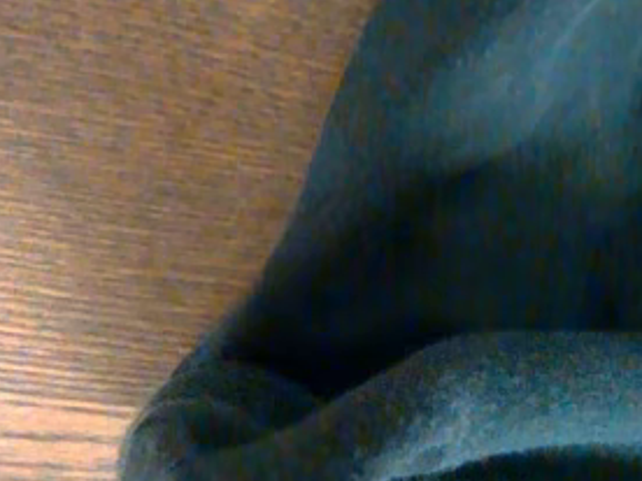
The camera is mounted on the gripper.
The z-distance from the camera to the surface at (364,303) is 169 millimetres.
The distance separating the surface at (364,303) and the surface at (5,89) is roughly 88 millimetres.
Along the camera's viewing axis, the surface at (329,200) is 165 millimetres out.
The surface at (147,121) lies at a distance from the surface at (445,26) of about 67 millimetres.
